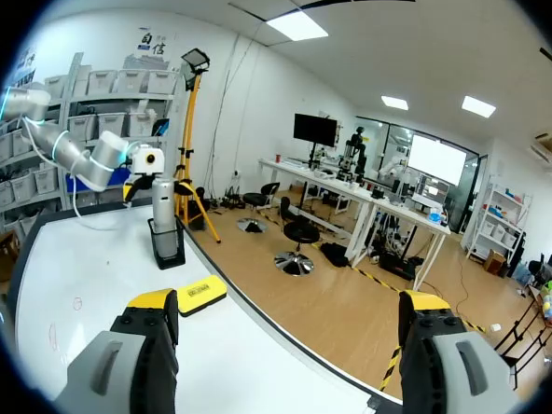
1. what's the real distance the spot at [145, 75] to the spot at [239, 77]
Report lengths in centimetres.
approx 150.2 cm
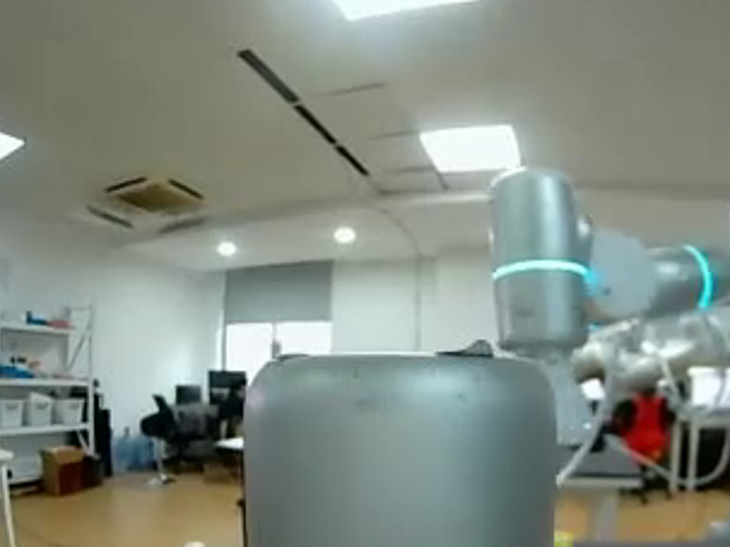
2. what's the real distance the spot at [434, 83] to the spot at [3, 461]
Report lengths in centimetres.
approx 267.0 cm
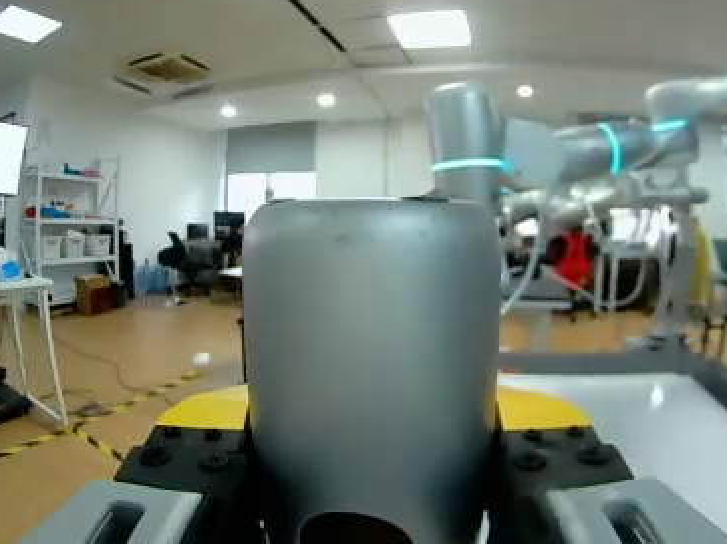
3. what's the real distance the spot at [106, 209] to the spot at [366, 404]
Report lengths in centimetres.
approx 528.9 cm
